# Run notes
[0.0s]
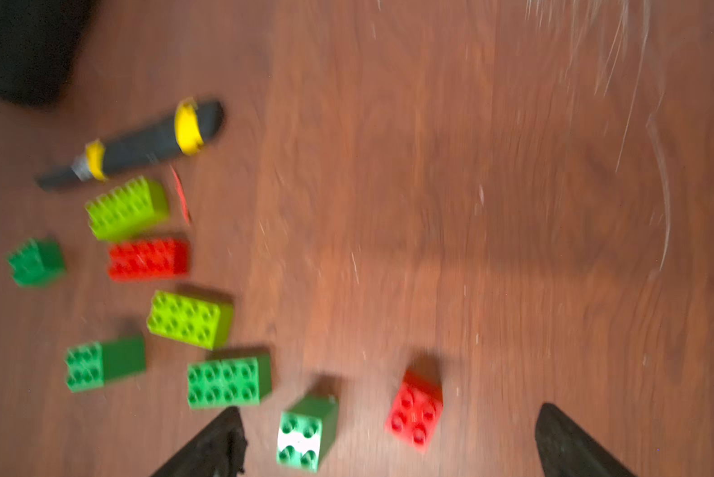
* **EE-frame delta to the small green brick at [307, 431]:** Left by 2.4 in, down by 4.6 in, forward by 3.0 in.
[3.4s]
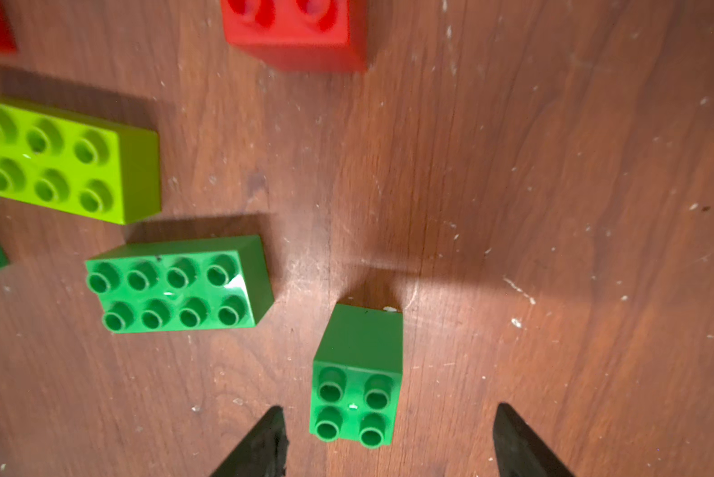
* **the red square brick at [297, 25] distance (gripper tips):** 4.2 in.
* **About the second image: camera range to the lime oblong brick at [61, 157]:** 4.2 in.
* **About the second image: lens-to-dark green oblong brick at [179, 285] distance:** 4.6 in.
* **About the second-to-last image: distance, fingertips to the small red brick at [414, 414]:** 5.2 in.
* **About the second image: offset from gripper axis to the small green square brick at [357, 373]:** Left by 0.5 in, up by 0.2 in.
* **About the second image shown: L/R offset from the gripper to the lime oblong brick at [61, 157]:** Left by 4.6 in.
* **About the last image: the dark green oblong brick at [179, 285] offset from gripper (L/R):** Left by 3.3 in.
